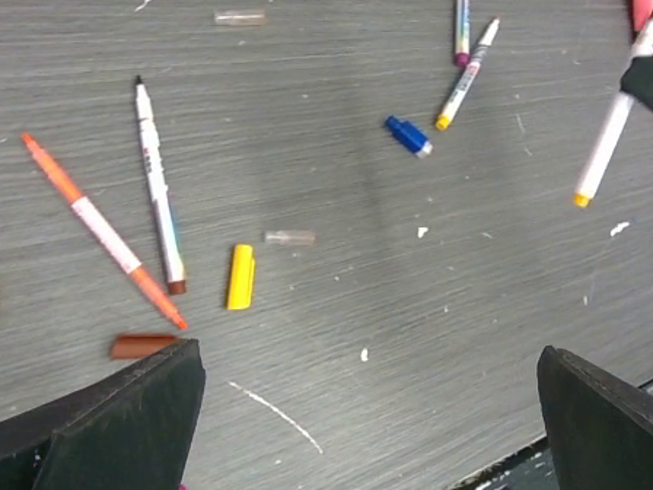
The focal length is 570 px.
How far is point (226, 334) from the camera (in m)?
0.357
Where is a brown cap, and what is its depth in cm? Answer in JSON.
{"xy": [130, 344], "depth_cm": 32.0}
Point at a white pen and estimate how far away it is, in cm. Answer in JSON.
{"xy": [644, 44], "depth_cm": 24.2}
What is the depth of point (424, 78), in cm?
45.9
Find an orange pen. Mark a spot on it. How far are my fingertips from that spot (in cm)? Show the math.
Where the fingertips would meet: at (369, 353), depth ≈ 14.9 cm
Orange pen: at (80, 204), depth ≈ 31.7 cm
Ahead = object depth − fingertip depth = 31.7 − 14.9 = 16.8 cm
Right of the fingertips ≈ -16.4 cm
Down from the fingertips ≈ -6.3 cm
Straight-line distance = √(ahead² + right² + down²) = √(16.8² + (-16.4)² + (-6.3)²) = 24.3 cm
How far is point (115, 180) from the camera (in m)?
0.335
